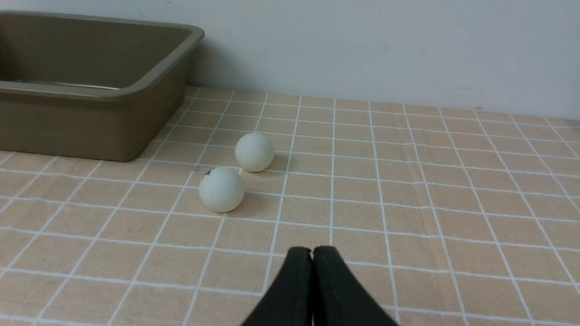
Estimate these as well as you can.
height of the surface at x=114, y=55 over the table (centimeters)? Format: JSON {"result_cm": 4.8}
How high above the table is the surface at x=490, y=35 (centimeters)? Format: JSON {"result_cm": 10.3}
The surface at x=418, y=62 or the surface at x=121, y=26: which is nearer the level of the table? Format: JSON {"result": "surface at x=418, y=62"}
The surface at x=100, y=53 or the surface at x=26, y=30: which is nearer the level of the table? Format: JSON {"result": "surface at x=100, y=53"}
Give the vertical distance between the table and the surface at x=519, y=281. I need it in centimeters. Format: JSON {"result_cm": 0.0}
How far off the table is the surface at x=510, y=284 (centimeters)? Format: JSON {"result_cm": 0.0}
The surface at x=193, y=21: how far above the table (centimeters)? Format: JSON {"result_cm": 8.9}
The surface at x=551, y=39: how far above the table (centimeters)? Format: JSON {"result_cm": 10.4}
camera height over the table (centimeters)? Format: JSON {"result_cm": 24.7}
